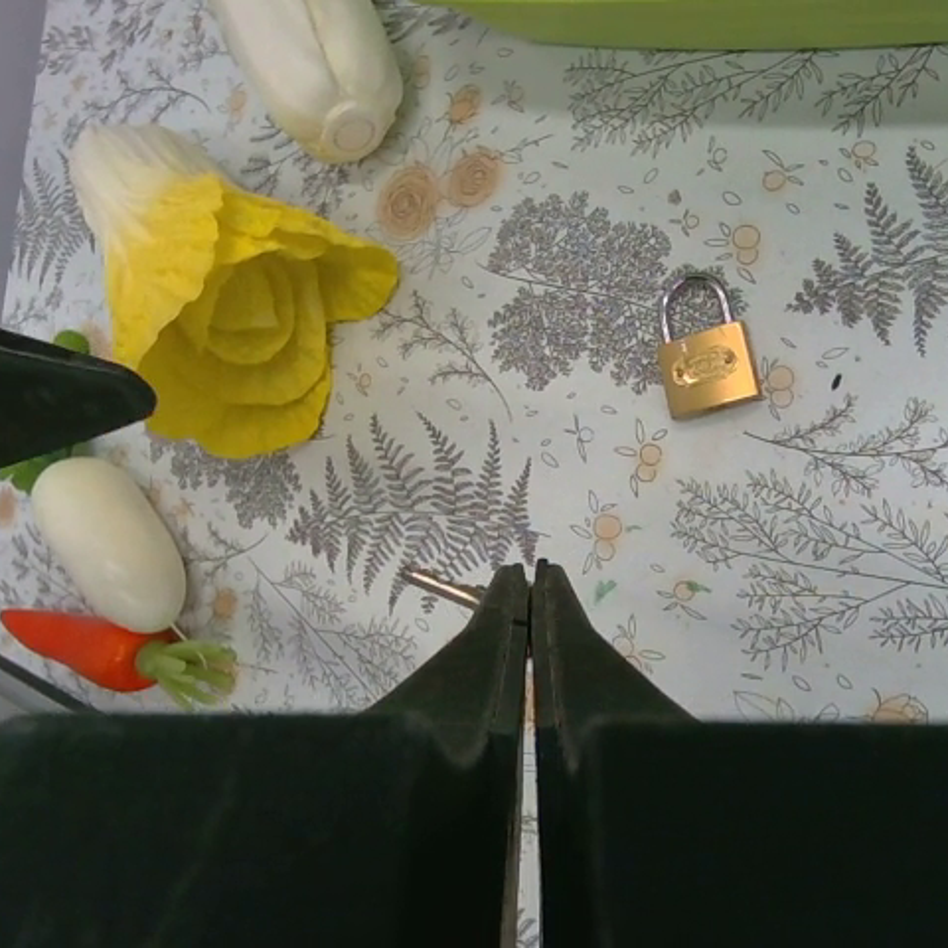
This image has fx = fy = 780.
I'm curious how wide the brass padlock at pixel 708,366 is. That'd be about 34 mm.
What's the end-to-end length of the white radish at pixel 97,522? I'd say 119 mm.
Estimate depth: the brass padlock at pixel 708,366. The brass padlock at pixel 708,366 sits about 306 mm away.
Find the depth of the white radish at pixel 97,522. I'd say 435 mm.
